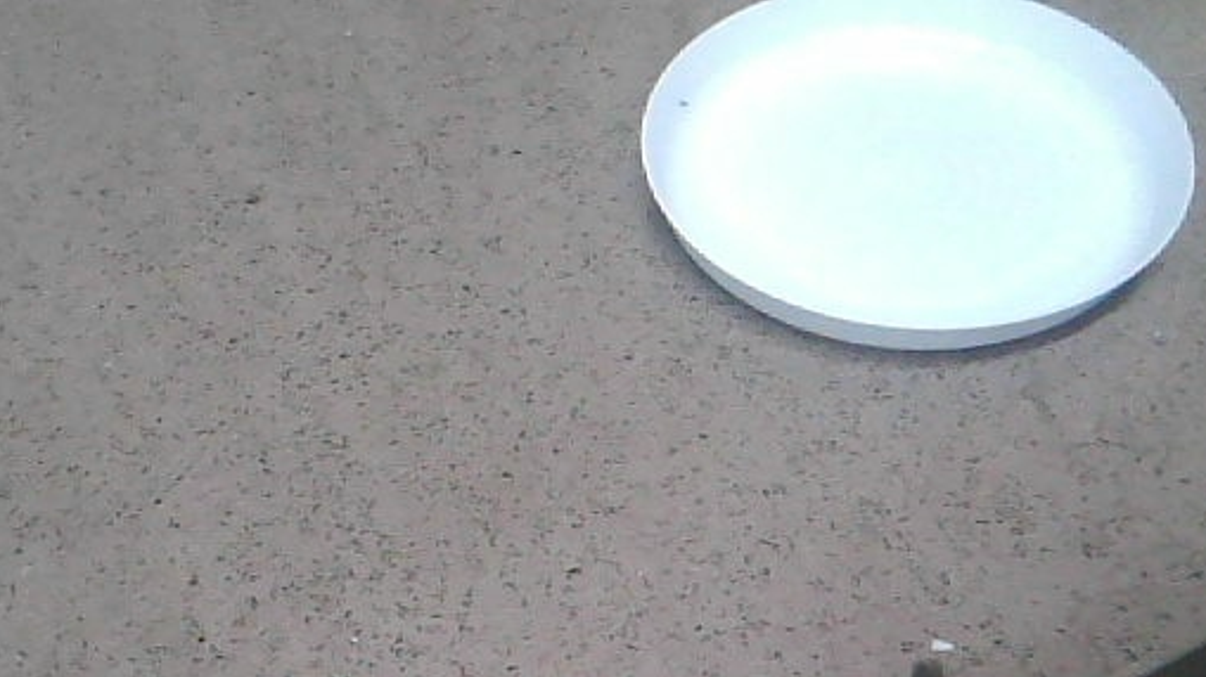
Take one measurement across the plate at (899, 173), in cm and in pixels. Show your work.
Physical size: about 17.8 cm
Edge pixels: (648, 173), (1192, 173)
Size in the image = 1192 - 648 = 544 px
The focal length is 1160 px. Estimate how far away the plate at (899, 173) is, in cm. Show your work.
Depth = focal length * physical size / size in the image = 1160 * 17.8 / 544 = 38.0 cm
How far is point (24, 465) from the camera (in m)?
0.359
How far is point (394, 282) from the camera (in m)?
0.398
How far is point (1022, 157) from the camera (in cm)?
41.2
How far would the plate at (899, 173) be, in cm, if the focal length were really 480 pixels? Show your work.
Depth = focal length * physical size / size in the image = 480 * 17.8 / 544 = 15.7 cm
